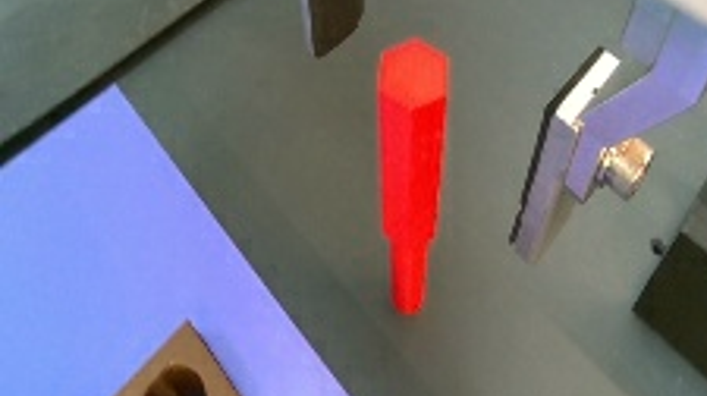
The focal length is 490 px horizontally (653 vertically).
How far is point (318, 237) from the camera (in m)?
0.24
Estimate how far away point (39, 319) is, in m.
0.16
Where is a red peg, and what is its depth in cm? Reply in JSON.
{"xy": [413, 86], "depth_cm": 13.9}
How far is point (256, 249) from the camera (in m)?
0.23
